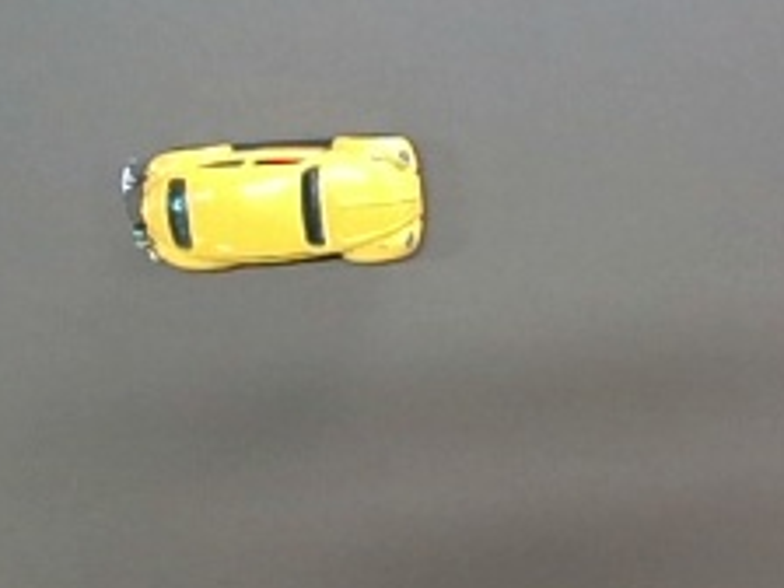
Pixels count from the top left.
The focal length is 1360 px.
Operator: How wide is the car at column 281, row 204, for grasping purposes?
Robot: 4.5 cm
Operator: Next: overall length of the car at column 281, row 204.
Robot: 10.8 cm
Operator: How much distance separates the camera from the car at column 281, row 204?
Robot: 49.5 cm
